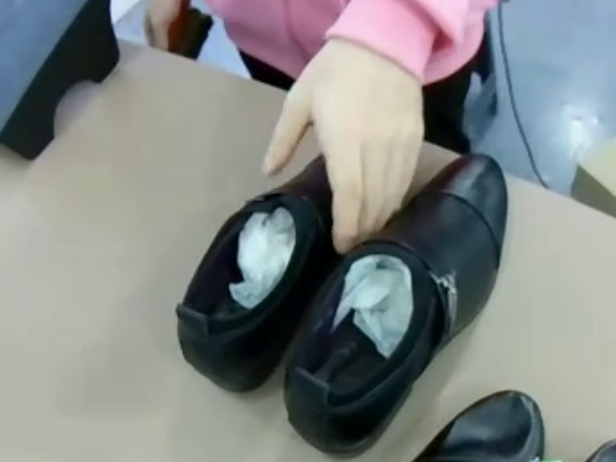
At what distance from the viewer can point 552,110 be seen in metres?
1.796

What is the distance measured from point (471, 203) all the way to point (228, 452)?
0.853 ft

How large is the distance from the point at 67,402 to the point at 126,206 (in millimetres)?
193

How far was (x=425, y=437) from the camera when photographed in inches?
17.12

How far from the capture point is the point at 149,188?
1.995 ft

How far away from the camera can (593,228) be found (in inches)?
19.96

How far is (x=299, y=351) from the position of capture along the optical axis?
39.2 centimetres

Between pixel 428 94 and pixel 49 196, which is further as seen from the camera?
pixel 428 94

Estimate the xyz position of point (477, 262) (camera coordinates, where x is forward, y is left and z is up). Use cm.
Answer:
(45.4, -12.0, -2.1)

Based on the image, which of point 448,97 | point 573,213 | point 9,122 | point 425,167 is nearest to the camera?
point 573,213

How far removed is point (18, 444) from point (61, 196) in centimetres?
25.3

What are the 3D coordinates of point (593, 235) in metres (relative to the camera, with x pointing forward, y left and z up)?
(0.504, -0.235, 0.000)

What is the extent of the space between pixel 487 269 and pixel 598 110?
154.1 cm

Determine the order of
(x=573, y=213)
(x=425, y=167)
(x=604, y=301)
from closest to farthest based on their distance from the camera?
(x=604, y=301) < (x=573, y=213) < (x=425, y=167)

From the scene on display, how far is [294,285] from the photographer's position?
43.7 cm

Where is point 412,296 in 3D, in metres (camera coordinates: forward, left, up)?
(0.403, -0.065, -0.040)

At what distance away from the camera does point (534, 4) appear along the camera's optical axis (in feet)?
6.821

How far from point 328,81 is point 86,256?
28.2cm

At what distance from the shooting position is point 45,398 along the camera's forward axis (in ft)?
1.646

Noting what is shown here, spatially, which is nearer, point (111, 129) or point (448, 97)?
point (111, 129)

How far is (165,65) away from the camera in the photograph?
2.321 feet

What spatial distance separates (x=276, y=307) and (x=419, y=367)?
0.102 metres

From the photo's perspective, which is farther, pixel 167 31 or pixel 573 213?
pixel 167 31
